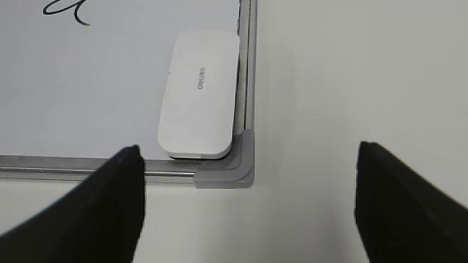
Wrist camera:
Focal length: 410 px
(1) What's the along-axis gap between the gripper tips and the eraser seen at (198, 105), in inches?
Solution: 8.1
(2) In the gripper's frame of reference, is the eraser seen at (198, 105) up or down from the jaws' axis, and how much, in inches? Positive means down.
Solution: 3.2
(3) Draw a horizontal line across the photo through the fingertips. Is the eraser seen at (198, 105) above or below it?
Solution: above
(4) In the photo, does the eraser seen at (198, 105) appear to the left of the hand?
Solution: yes
